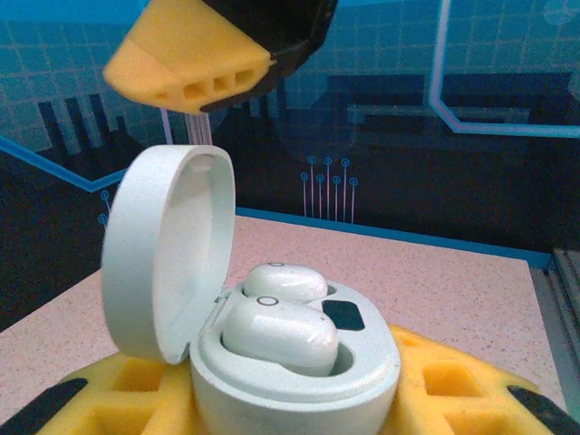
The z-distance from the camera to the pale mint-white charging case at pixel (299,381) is 57 mm.
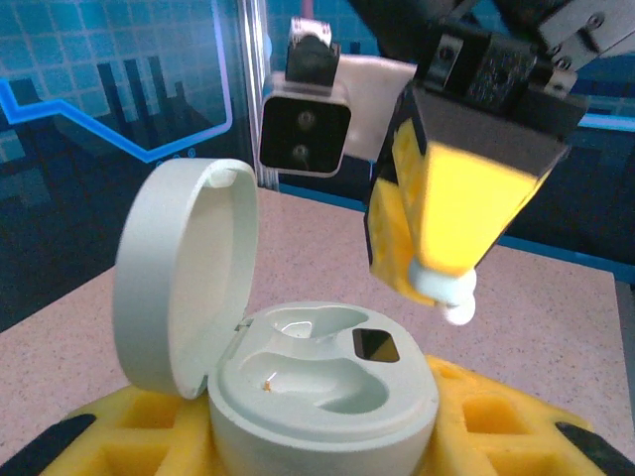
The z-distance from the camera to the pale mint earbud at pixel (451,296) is 118 mm.
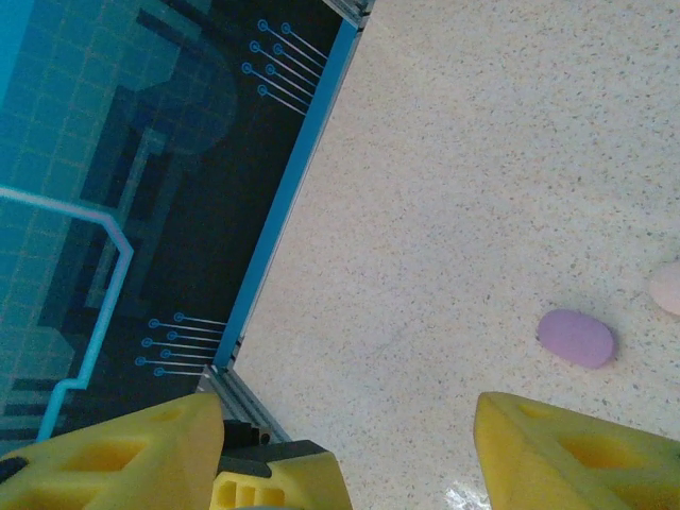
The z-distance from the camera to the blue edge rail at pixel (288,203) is 753 mm.
